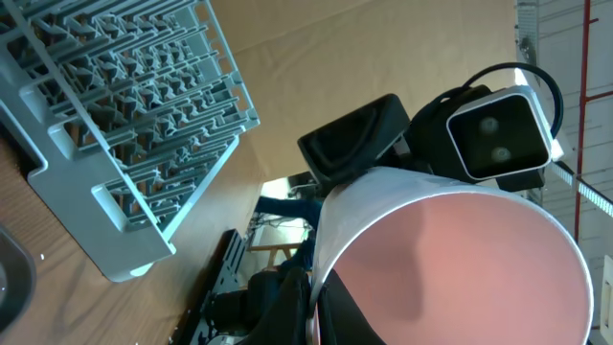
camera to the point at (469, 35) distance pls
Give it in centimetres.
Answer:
79.1
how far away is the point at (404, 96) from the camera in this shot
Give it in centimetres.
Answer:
87.0
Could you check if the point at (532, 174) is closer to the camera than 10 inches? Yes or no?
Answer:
yes
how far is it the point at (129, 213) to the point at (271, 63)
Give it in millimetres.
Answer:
612
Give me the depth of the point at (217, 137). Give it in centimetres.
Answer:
63.7
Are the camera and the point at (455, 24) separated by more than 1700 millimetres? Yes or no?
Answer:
no
